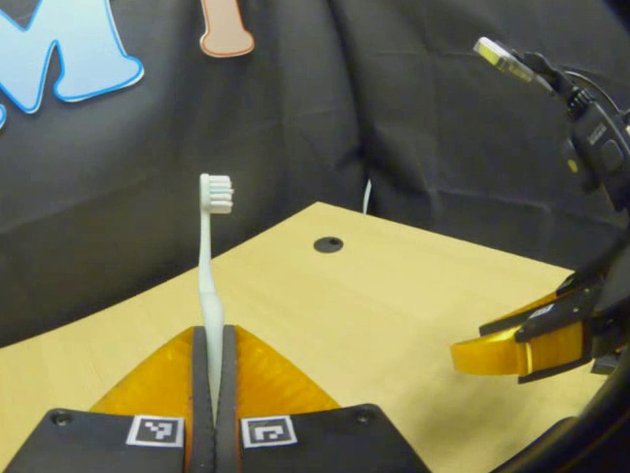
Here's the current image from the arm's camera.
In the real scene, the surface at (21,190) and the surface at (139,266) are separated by 11.5 inches, point to point.
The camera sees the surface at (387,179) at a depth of 34.6 inches.
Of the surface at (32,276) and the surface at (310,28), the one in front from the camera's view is the surface at (32,276).
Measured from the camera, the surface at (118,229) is 19.8 inches away.
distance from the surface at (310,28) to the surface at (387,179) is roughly 20.4 inches
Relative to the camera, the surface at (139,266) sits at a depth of 21.7 inches.
